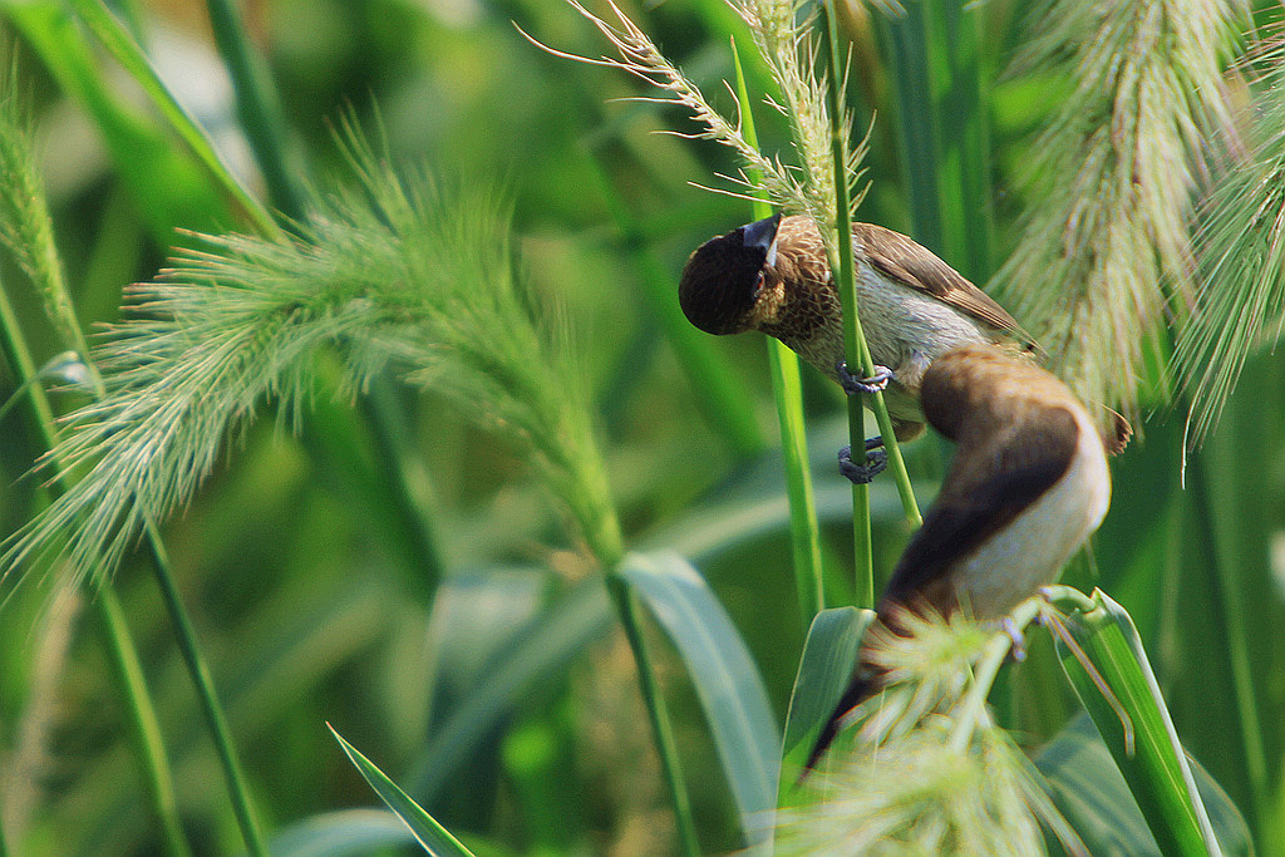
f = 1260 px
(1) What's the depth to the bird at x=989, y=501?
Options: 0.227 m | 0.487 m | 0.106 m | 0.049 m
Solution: 0.227 m
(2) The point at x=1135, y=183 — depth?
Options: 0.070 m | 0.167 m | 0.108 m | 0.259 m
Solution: 0.259 m
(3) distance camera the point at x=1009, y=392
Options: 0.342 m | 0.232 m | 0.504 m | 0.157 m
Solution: 0.232 m
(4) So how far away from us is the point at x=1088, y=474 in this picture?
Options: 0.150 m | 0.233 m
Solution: 0.233 m
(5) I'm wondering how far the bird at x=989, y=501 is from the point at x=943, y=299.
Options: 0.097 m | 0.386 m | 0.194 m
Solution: 0.097 m
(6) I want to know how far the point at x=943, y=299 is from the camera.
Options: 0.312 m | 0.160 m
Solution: 0.312 m
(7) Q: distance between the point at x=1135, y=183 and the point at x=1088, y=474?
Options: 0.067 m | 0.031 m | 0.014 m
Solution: 0.067 m
